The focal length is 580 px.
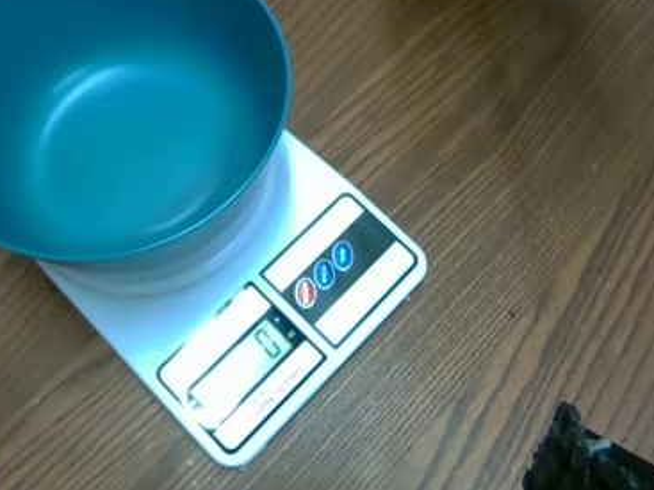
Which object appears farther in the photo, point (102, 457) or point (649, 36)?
point (649, 36)

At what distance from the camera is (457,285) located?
328mm

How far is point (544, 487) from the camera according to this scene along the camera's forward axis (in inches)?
3.96

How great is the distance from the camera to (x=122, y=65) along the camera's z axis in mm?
316

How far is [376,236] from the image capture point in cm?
31.7

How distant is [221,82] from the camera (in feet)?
1.022

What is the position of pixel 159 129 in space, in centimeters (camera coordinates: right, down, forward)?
(-9.2, -6.4, 31.1)

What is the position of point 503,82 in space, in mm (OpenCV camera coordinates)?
(111, -104, 382)

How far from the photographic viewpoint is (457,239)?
338 mm

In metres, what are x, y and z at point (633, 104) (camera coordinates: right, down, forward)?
(0.190, -0.088, 0.381)

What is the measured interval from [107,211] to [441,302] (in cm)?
18.5

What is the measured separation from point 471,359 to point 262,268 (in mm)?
120

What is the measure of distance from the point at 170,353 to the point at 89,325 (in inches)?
2.28

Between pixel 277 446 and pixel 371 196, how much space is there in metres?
0.150

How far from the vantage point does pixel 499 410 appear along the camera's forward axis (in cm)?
30.4

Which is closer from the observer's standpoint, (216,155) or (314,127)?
(216,155)

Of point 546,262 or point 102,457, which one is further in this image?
point 546,262

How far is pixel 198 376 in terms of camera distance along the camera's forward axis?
281 millimetres

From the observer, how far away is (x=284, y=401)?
0.934ft

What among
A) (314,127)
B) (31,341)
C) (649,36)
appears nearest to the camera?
(31,341)

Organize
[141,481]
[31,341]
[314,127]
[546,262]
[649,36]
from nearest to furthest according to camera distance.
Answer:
[141,481]
[31,341]
[546,262]
[314,127]
[649,36]

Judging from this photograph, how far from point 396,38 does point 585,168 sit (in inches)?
5.70

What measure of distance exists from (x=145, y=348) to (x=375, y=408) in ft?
0.396
